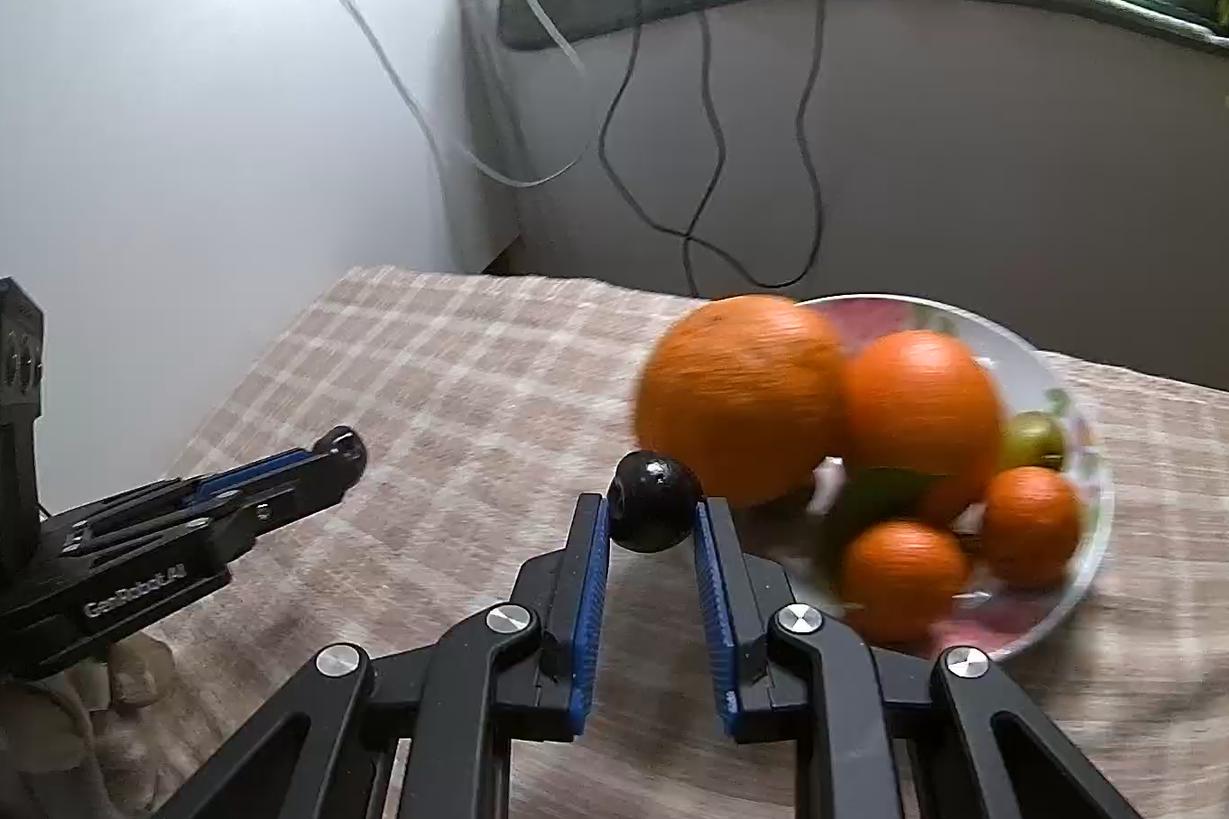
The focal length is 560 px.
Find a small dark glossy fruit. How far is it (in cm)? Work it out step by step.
Position in the image: (652, 502)
Edge pixels: (636, 552), (666, 459)
Apparent size = √((666 - 636)² + (552 - 459)²) = 98 px
Actual size ≈ 2.3 cm
Depth = focal length · actual size / apparent size = 560 · 2.3 / 98 = 13.1 cm
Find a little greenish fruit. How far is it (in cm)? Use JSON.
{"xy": [1034, 439], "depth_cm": 16.1}
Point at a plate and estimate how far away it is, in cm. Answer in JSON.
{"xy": [1097, 528], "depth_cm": 14.1}
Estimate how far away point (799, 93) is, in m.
0.454
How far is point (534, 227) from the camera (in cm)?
69.3
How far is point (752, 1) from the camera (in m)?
0.410
